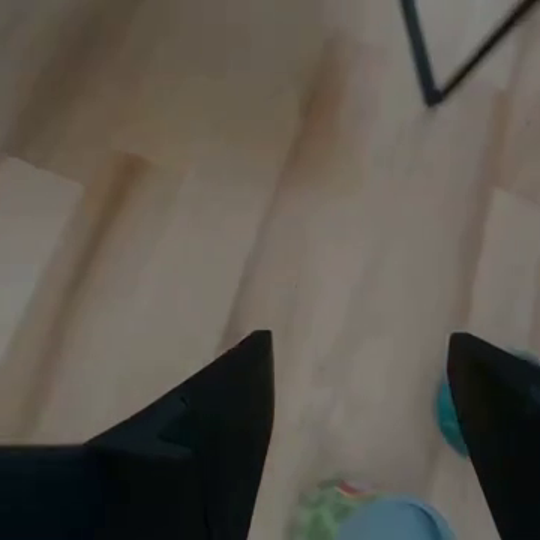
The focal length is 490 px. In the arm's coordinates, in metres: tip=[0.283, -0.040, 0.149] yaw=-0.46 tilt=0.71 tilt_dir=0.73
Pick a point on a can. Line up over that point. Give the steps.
Can: at (381, 515)
Where the gripper would land: (255, 396)
Gap right in the image ≈ 0.048 m
Gap up in the image ≈ -0.052 m
Image right, in the arm's axes = (cos(yaw), sin(yaw)) = (cos(-0.46), sin(-0.46)) = (0.896, -0.444)
Image up, in the arm's axes = (-sin(yaw), cos(yaw)) = (0.444, 0.896)
Move = gap right * image right + gap up * image up = 0.048 * (0.896, -0.444) + (-0.052) * (0.444, 0.896) = (0.020, -0.068) m
Target = tip + move = (0.283, -0.040) + (0.020, -0.068) = (0.303, -0.108) m
Distance to move = sqrt(0.020^2 + (-0.068)^2) = 0.071 m
Lined up before the move (within 0.02 m)? 0.071 >= 0.02, so no
